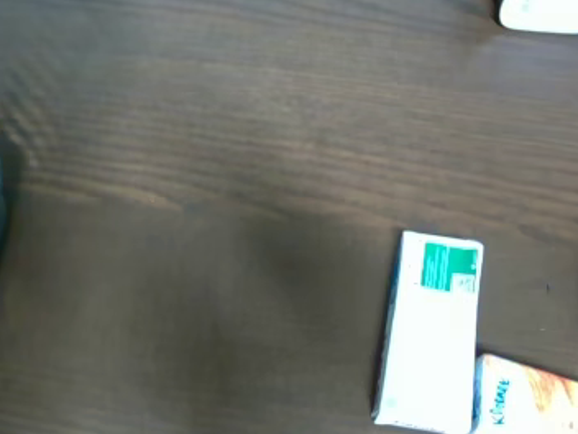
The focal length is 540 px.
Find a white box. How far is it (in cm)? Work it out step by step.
Pixel: (431, 323)
Edge pixels: (420, 429), (448, 239)
Apparent span = √((448 − 420)² + (429 − 239)²) = 192 px
Physical span ≈ 12.1 cm
Distance from the camera = focal length × physical span ÷ apparent span = 540 × 12.1 ÷ 192 = 34.0 cm
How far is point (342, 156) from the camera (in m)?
0.396
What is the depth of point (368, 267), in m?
0.361
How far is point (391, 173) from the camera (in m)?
0.391
